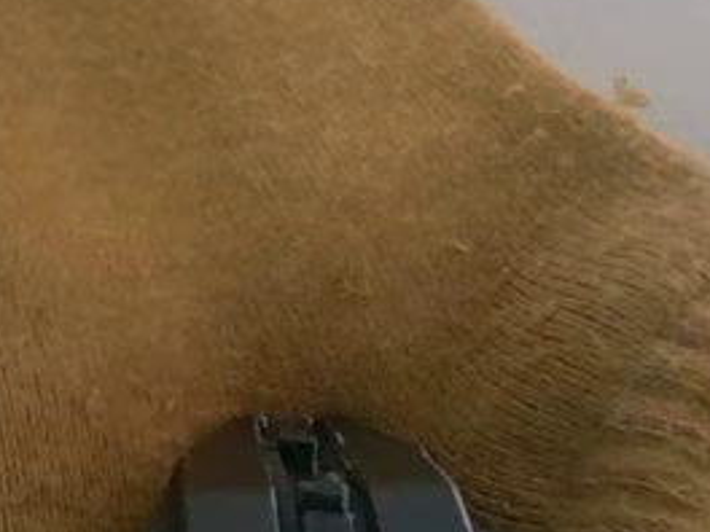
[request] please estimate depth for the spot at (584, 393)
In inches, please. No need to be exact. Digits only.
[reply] 4
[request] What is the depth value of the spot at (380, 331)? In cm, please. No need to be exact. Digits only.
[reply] 10
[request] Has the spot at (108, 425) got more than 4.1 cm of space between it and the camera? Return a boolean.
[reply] true
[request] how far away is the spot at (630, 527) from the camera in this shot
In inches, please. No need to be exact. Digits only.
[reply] 3
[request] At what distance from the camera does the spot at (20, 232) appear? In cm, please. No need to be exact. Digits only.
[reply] 10
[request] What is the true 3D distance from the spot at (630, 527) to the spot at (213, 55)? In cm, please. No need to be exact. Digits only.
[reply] 6
